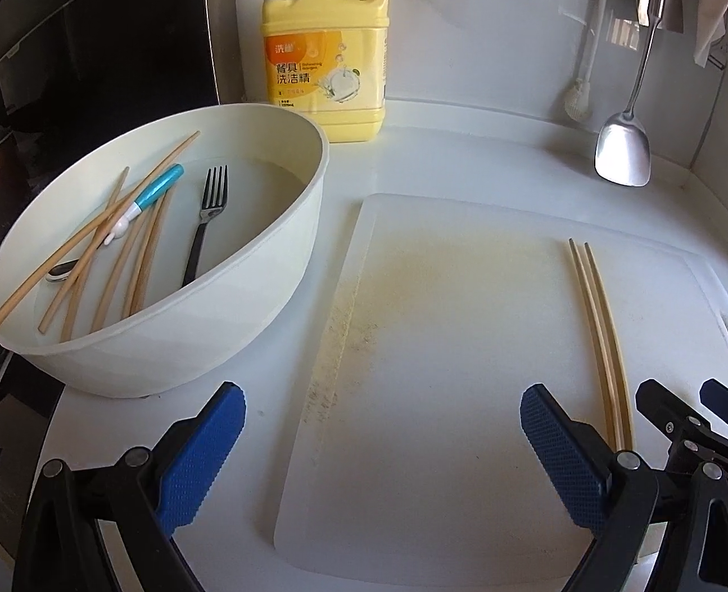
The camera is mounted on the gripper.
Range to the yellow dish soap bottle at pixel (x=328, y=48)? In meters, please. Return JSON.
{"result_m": 0.291}
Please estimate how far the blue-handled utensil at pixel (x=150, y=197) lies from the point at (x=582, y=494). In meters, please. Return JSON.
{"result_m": 0.326}
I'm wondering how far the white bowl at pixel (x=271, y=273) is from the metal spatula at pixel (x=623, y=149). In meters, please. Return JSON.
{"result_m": 0.436}
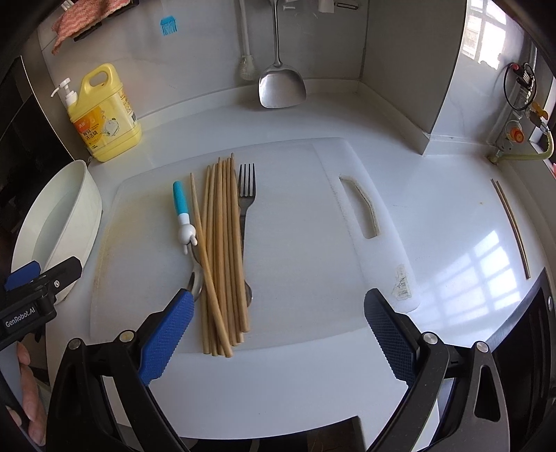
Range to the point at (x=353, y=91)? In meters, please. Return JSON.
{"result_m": 0.429}
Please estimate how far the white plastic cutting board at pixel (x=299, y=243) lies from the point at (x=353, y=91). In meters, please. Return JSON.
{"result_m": 0.465}
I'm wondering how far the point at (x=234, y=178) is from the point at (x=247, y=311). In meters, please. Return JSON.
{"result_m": 0.158}
